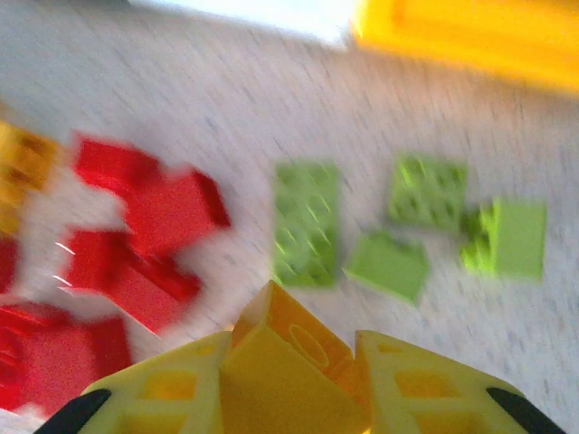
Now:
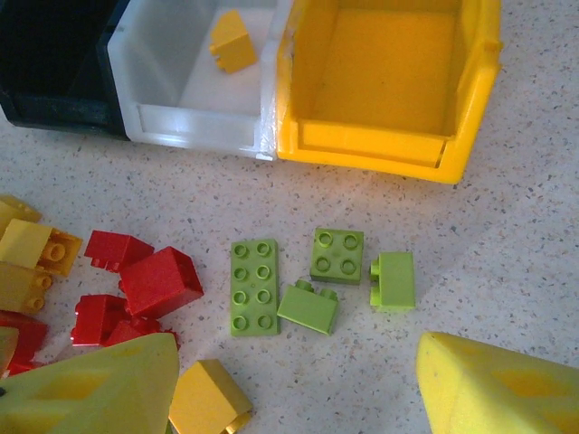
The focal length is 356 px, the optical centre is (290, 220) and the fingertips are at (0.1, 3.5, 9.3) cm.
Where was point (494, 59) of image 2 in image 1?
out of view
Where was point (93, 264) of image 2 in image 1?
[82, 181]
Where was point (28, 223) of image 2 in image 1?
out of view
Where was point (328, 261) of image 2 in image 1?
[415, 203]
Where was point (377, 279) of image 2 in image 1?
[487, 237]
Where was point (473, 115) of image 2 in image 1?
out of view
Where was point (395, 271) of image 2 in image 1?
[520, 229]
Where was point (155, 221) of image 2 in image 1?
[161, 122]
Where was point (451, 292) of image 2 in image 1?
[573, 254]
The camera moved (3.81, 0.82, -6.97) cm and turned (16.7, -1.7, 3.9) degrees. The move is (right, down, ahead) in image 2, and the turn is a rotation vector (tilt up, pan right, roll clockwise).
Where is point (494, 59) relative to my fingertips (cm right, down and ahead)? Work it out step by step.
In image 1: out of view, so can't triangulate
Depth ≈ 18.6 cm
Right of the camera ≈ 10.8 cm
Down from the camera ≈ -8.6 cm
From the fingertips = (right, down, depth) - fingertips = (10.8, -8.6, 18.6) - (0.1, 3.5, 9.3) = (10.7, -12.1, 9.3) cm
Between the fingers? no
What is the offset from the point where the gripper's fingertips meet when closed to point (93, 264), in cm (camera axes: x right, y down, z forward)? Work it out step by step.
In image 1: (82, 181)
Lens distortion: small
Without the rotation = (82, 181) rotated by (-16.7, 1.7, -3.9) degrees = (94, 299)
Parallax in y = 299 - 264 = 35 px
Pixels from centre = 299 - 220 = 79 px
Depth = (focal length * move down - pixels from centre * move ahead) / parallax = (356 * 0.82 - 79 * (-6.97)) / 35 = (291.92 - (-550.63)) / 35 = 842.55 / 35 = 24.1 cm
Right of the camera ≈ -13.5 cm
Down from the camera ≈ 3.0 cm
From the fingertips = (right, down, depth) - fingertips = (-13.5, 3.0, 24.1) - (0.1, 3.5, 9.3) = (-13.6, -0.5, 14.8) cm
Between the fingers? no
